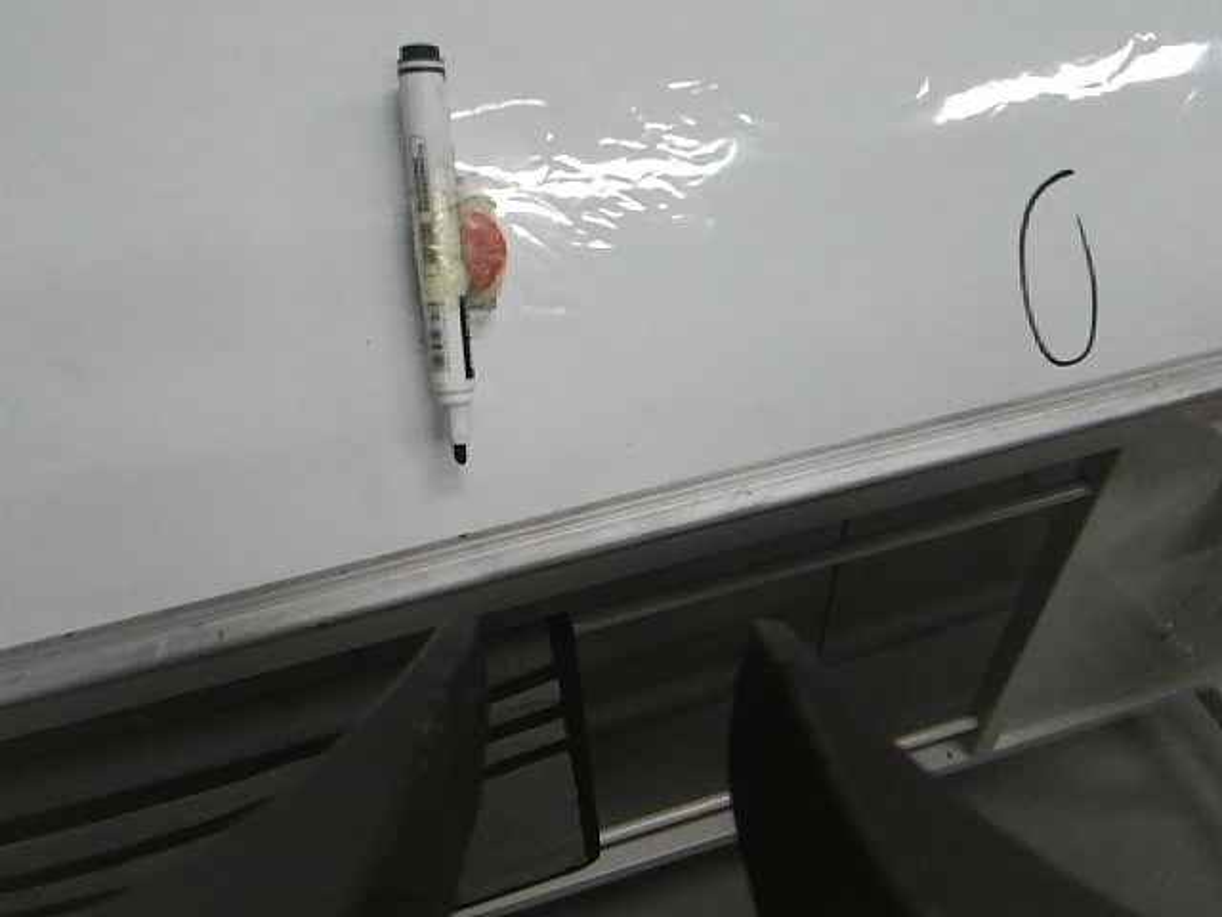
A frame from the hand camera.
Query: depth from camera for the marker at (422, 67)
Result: 29.1 centimeters
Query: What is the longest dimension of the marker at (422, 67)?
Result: 13.5 centimeters
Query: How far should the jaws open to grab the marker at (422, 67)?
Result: 1.5 centimeters
